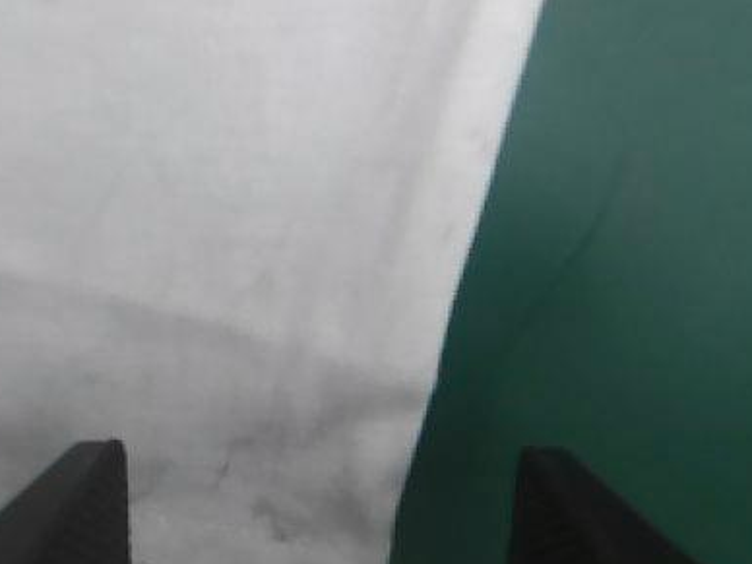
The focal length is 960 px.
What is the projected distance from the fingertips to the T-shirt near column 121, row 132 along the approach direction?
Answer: Roughly 2cm
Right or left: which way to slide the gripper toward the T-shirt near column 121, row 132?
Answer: Left
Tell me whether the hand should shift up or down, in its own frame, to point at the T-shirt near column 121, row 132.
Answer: Up
